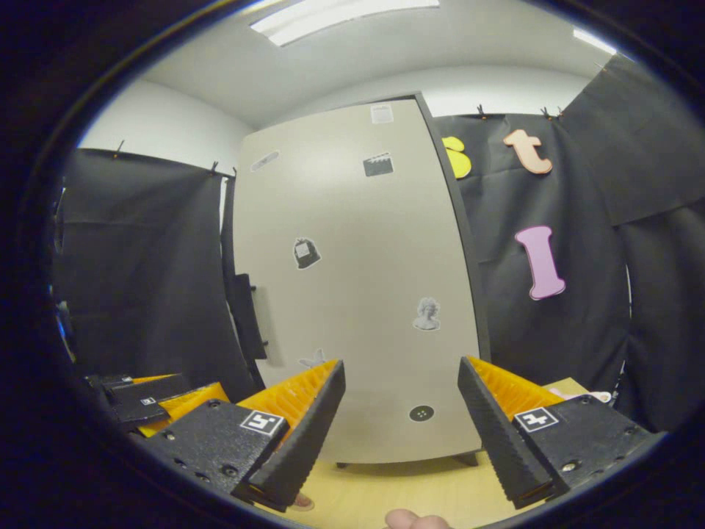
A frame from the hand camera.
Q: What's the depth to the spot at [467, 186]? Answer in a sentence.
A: Looking through the camera, the spot at [467, 186] is about 812 mm away.
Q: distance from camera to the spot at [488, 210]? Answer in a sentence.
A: The spot at [488, 210] appears at a camera distance of 764 mm.
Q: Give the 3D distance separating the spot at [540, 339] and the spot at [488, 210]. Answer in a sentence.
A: As the crow flies, the spot at [540, 339] to the spot at [488, 210] is 589 mm.
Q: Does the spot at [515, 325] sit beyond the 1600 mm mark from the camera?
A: Nope
